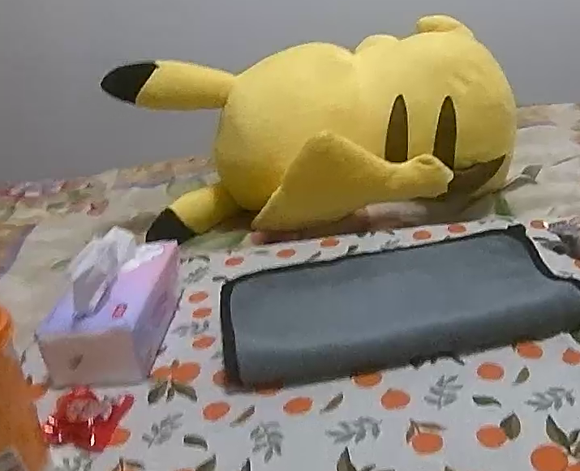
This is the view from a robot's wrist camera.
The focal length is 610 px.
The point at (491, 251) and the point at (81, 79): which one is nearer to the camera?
Closer: the point at (491, 251)

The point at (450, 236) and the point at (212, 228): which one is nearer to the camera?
Closer: the point at (450, 236)

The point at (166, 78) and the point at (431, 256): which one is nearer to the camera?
Closer: the point at (431, 256)

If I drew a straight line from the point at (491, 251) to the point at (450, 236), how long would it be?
Around 0.073 m, point to point.

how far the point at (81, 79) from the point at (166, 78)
I get 1.161 m.

